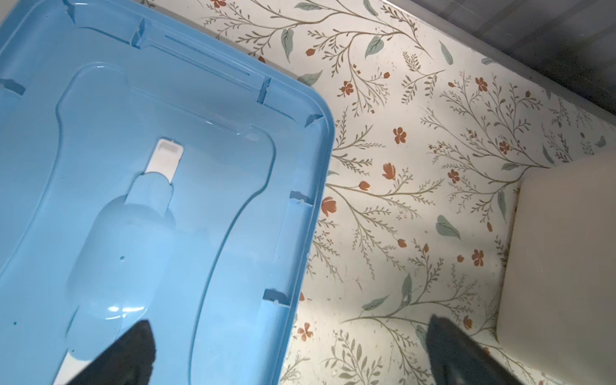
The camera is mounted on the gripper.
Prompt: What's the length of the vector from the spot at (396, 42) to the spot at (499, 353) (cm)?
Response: 31.7 cm

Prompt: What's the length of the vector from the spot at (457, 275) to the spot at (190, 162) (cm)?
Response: 26.9 cm

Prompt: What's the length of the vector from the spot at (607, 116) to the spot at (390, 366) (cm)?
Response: 49.4 cm

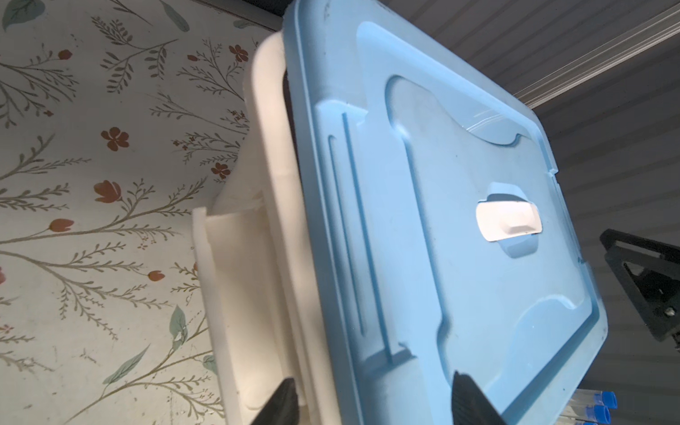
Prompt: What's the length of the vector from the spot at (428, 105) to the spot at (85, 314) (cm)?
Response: 25.1 cm

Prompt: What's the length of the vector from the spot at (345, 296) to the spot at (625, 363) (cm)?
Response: 78.0 cm

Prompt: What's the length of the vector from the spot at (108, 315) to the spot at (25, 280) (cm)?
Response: 4.6 cm

